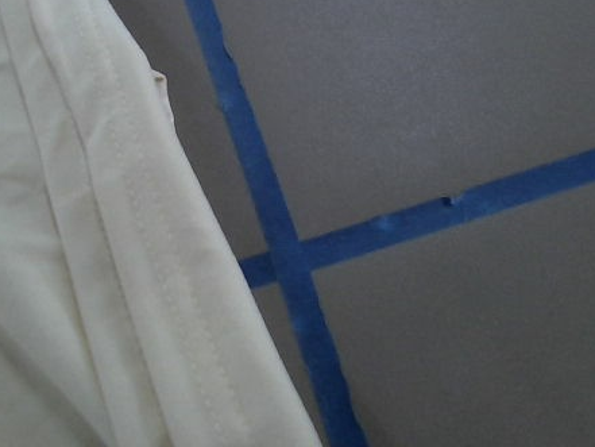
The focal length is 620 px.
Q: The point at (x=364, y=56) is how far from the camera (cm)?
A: 22 cm, roughly.
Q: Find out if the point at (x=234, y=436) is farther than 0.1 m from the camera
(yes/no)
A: Yes
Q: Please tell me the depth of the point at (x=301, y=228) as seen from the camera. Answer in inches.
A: The depth is 8 in.
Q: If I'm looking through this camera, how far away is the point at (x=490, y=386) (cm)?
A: 18 cm from the camera.
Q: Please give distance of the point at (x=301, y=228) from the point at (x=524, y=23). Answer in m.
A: Around 0.11 m.
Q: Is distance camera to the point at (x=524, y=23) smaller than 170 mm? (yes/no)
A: No
